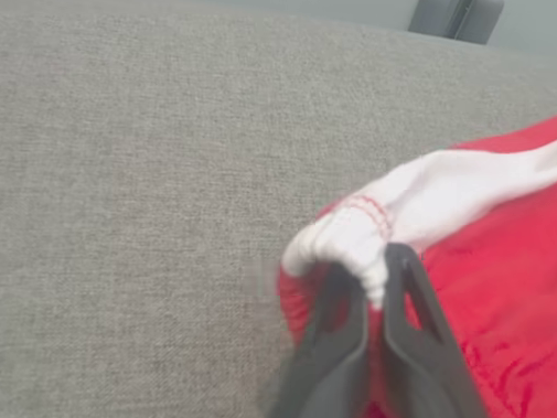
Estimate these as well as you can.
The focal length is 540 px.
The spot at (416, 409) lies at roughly 6.8 cm from the camera.
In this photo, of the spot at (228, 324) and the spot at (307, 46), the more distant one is the spot at (307, 46).
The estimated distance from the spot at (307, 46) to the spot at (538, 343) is 18.4 cm.
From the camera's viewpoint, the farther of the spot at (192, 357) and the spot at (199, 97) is the spot at (199, 97).
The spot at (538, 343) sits 13.3 cm from the camera.
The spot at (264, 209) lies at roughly 18.9 cm from the camera.
